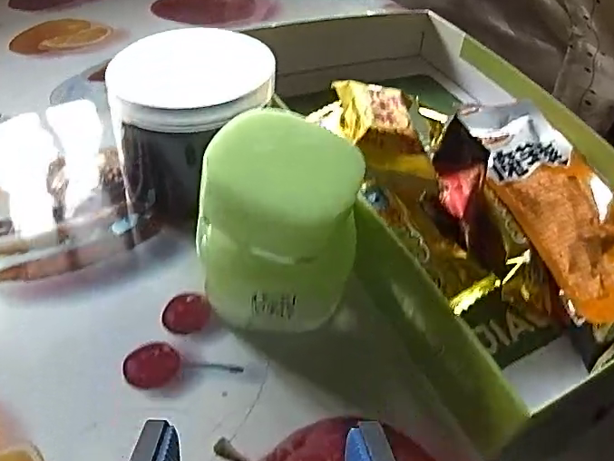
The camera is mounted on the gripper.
Pushing the white lid rightward: does that bring it nearer the image centre?
Answer: yes
Left or right: which direction should I push the white lid to widen its gap from the photo's centre line?
Answer: left
A graduated filter darkens the photo progressively toward its top edge. Which of the green jar or the white lid gets darkened more?
Answer: the white lid
